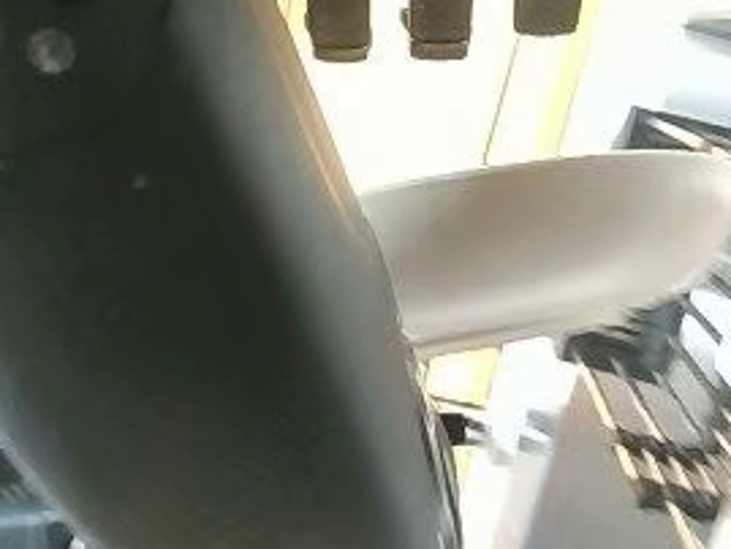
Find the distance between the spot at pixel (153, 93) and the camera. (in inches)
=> About 2.2in from the camera.
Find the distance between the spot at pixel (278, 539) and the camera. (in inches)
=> About 3.3in from the camera.
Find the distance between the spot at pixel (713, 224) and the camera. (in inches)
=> About 5.9in from the camera.
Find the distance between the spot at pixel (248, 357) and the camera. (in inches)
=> About 2.7in from the camera.
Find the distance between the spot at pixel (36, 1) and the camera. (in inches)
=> About 1.9in from the camera.
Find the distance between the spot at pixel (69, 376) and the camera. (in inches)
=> About 2.6in from the camera.
